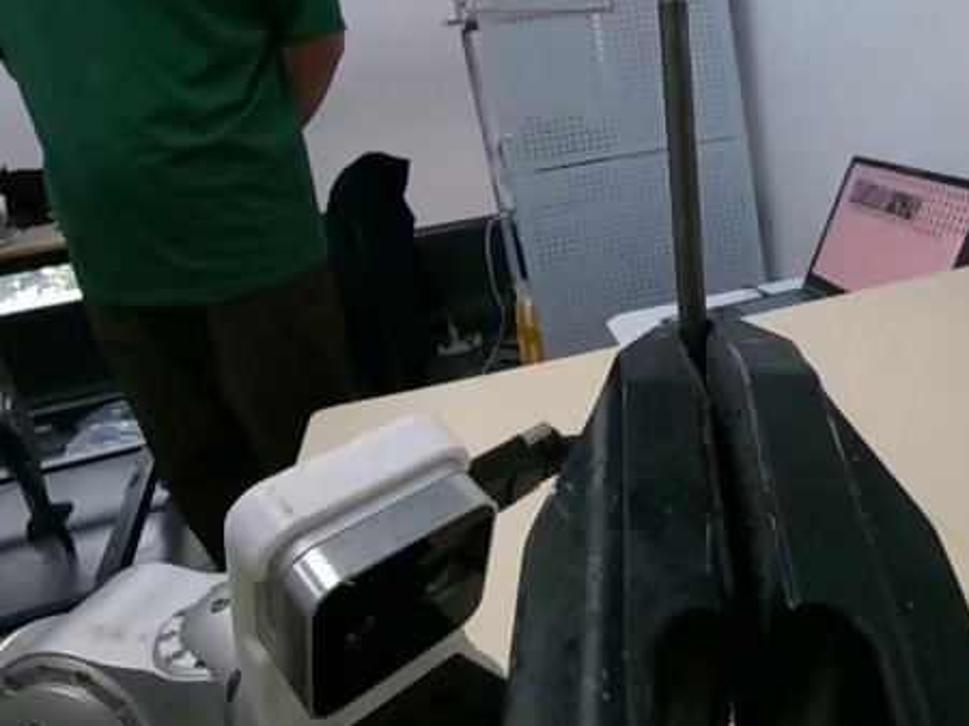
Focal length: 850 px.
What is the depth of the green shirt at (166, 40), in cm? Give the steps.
True span ≈ 40.0 cm
Edge pixels: (13, 75), (337, 3)
Span in pixels = √((337 - 13)² + (75 - 3)²) = 332 px
Distance = focal length × true span / span in pixels = 850 × 40.0 / 332 = 102.4 cm
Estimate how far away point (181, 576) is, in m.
0.250
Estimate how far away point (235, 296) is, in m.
1.140
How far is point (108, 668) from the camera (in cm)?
21.2
